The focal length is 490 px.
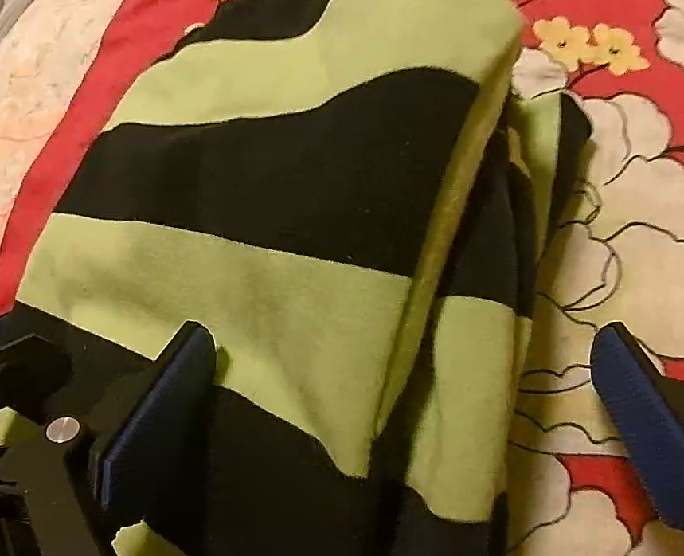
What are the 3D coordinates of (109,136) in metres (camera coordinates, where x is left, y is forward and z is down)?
(0.094, 0.174, -0.052)

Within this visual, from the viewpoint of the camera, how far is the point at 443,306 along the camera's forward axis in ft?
0.298

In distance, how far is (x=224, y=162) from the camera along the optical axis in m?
0.127

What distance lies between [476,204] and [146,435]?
8.0cm

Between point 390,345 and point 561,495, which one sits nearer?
point 390,345

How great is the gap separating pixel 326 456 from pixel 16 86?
1.998 feet

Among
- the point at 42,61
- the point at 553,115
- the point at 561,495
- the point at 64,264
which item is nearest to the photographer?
the point at 561,495

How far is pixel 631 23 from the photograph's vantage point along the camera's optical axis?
0.154 metres

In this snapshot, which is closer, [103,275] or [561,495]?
[561,495]

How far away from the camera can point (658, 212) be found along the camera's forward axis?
129mm

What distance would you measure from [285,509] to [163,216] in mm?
85

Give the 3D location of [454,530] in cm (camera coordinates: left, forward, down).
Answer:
(-1.9, 8.2, 4.8)

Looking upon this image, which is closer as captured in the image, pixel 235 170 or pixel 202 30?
pixel 235 170

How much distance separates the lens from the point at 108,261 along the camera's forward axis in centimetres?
14.3

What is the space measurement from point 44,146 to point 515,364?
38.5 centimetres

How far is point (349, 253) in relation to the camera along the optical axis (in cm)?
9.1

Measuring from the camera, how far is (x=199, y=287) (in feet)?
0.397

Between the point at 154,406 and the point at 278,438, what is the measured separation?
0.026m

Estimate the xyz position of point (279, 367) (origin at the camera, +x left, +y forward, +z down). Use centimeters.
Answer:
(1.3, 10.1, 1.9)

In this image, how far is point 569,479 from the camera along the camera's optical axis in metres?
0.116

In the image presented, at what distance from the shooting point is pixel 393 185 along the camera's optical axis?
0.296 feet

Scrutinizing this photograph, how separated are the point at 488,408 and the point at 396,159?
0.050 meters

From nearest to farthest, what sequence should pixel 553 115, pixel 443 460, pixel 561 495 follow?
pixel 443 460 → pixel 561 495 → pixel 553 115
